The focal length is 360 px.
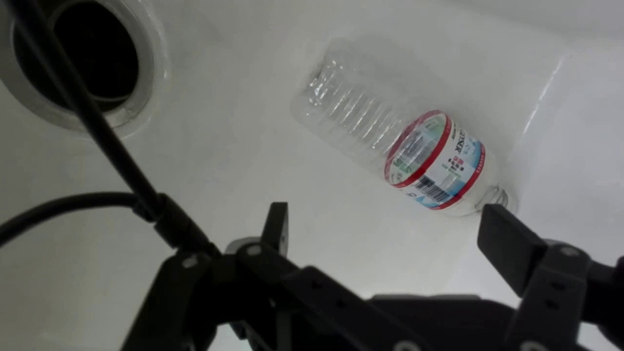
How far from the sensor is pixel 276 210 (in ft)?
0.476

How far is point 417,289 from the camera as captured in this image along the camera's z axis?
367 mm

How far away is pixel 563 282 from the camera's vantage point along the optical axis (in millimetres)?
93

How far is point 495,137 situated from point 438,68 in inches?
3.18

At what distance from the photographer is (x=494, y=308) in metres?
0.092

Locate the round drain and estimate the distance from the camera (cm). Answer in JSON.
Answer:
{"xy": [109, 58], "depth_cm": 27.2}

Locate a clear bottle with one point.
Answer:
[360,117]

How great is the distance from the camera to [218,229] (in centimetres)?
32.7

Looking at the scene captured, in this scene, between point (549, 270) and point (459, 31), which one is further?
point (459, 31)

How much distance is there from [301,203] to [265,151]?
0.058 metres

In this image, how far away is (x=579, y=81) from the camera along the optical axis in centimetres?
28.8

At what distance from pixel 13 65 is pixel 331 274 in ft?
1.021

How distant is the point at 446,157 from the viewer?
0.249m

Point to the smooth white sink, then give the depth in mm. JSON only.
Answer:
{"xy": [219, 161], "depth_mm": 304}

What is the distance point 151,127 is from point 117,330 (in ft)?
0.711

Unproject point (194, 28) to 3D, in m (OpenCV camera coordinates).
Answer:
(-0.089, -0.109, 0.264)

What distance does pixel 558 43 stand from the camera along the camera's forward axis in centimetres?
28.2

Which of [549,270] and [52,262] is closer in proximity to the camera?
[549,270]

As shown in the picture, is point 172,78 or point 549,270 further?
point 172,78

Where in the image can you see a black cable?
(98, 122)

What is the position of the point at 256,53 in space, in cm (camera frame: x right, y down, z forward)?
(-4.4, -9.4, 27.3)
